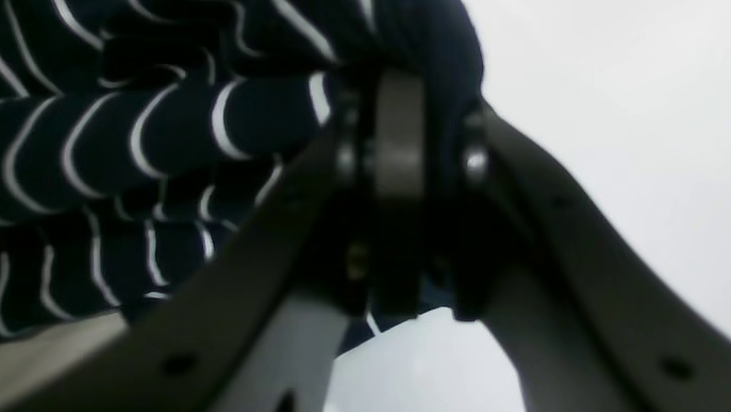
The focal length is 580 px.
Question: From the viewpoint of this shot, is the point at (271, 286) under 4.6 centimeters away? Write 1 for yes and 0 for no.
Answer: 0

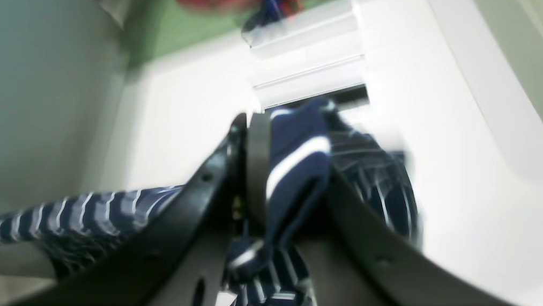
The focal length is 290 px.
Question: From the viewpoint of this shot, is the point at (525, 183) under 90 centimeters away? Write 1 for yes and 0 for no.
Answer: 1

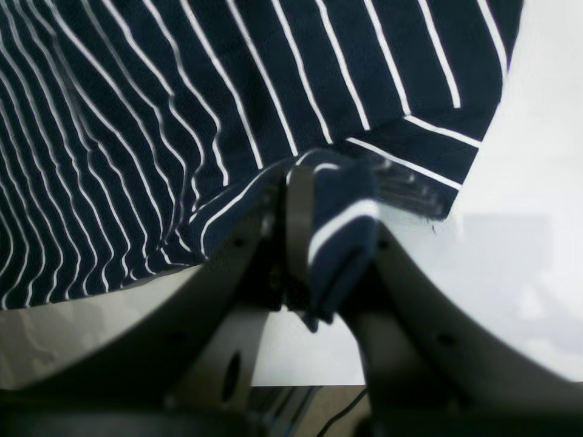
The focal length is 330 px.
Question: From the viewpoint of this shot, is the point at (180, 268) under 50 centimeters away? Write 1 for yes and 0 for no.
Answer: 1

